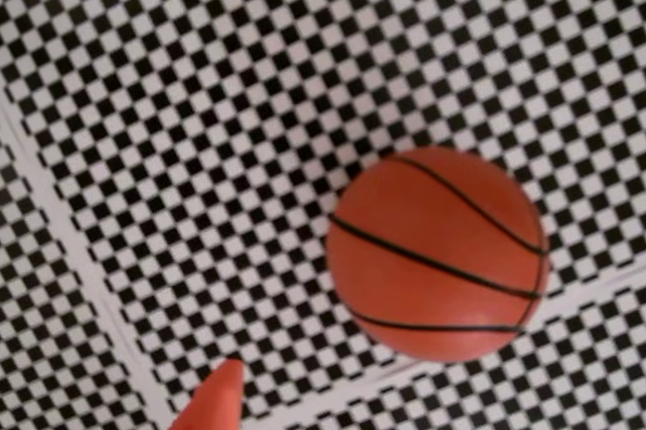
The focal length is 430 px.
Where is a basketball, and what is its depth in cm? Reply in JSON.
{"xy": [435, 243], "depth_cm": 10.7}
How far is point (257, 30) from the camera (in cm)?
16.3
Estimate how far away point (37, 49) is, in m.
0.163
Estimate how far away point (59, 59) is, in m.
0.163
